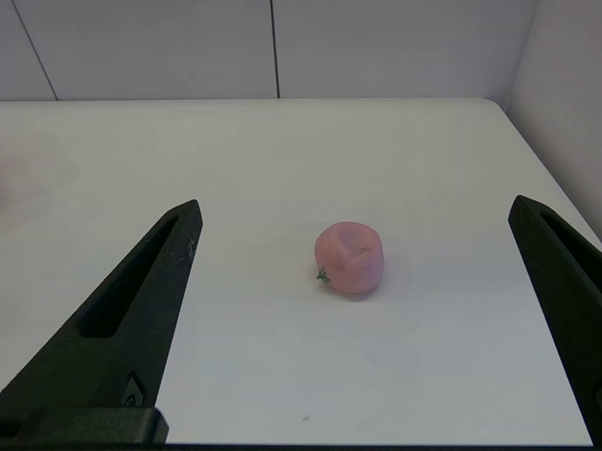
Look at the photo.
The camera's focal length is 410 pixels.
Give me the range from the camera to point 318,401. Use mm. 315
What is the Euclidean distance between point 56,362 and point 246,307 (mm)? 321
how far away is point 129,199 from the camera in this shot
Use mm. 508
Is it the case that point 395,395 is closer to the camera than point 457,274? yes
